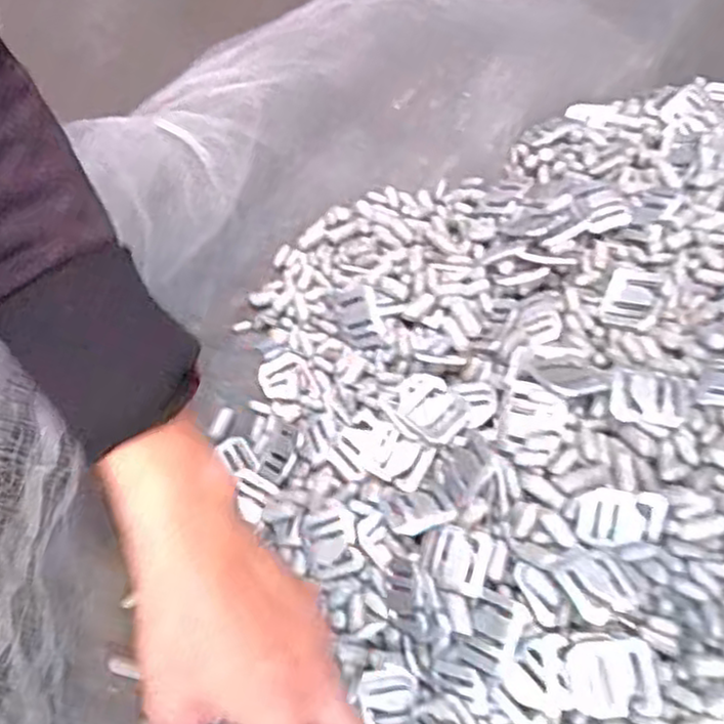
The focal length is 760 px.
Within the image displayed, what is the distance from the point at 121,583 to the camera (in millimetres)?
426

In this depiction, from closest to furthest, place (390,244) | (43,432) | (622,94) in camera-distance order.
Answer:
(43,432) → (390,244) → (622,94)

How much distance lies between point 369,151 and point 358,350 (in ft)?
0.494

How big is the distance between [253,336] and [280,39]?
0.609 feet

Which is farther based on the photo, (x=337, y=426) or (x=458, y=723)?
(x=337, y=426)

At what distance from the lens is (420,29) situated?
510mm

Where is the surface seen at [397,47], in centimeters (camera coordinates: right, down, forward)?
(2.3, -20.6, 50.5)

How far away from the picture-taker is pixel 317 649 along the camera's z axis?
30.3 centimetres

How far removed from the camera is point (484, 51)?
52.0 cm

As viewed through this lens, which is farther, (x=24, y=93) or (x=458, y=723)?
(x=458, y=723)

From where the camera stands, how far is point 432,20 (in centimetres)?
51.5

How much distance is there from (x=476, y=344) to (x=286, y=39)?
0.229 m

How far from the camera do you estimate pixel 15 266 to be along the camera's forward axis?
27.8cm

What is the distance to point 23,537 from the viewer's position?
313 millimetres

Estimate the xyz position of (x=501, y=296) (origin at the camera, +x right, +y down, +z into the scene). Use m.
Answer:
(0.078, -0.036, 0.429)

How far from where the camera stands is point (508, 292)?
429 mm

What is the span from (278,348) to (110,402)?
0.170 metres

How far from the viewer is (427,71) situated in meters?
0.510

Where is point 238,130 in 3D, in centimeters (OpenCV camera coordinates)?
(-7.3, -13.6, 44.6)

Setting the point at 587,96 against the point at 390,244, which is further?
the point at 587,96

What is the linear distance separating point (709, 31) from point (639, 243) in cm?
21.3

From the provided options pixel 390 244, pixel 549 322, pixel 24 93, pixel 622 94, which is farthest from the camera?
pixel 622 94

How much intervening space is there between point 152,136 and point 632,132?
0.302 m
